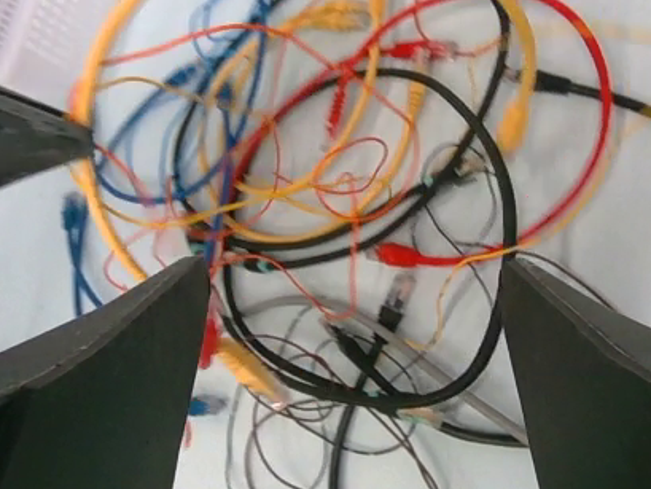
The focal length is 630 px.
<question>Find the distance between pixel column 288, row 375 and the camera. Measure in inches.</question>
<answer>~16.2 inches</answer>
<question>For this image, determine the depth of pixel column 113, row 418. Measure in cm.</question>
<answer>~9.7 centimeters</answer>
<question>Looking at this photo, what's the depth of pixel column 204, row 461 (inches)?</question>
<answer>~17.9 inches</answer>
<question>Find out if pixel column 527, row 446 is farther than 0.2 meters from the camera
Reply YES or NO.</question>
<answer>YES</answer>
